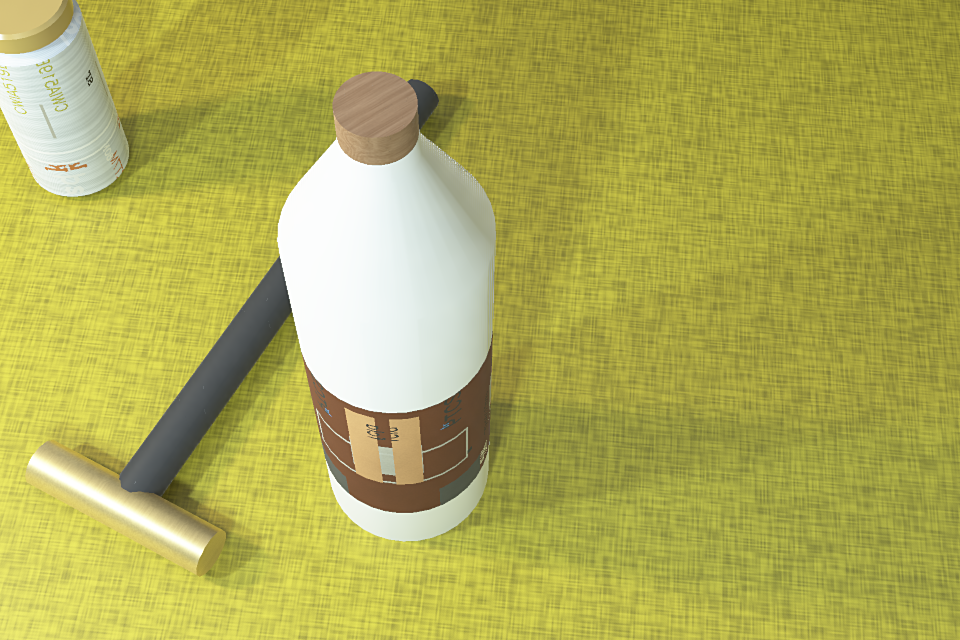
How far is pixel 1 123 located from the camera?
0.856 m

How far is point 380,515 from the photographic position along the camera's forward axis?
0.688m

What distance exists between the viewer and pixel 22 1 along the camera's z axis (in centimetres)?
71.4

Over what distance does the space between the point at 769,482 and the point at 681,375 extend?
8.0cm

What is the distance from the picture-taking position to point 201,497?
727 mm

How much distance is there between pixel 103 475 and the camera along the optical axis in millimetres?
706

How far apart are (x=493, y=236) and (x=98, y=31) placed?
0.476 meters

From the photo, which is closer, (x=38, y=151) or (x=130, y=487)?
(x=130, y=487)

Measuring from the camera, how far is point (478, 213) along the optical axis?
524 millimetres

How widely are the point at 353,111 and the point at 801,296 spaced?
1.341 ft

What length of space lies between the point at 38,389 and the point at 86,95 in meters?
0.170

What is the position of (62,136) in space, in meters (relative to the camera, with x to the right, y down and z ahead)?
(-0.242, -0.106, 0.771)

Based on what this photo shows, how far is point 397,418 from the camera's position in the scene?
586mm

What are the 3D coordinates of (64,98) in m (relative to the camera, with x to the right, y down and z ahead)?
(-0.234, -0.125, 0.748)

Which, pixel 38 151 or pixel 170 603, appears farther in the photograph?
pixel 38 151

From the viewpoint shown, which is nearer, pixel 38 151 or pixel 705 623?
pixel 705 623

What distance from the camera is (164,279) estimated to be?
79.7cm

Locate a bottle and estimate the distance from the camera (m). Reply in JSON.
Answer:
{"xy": [394, 314], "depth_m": 0.512}
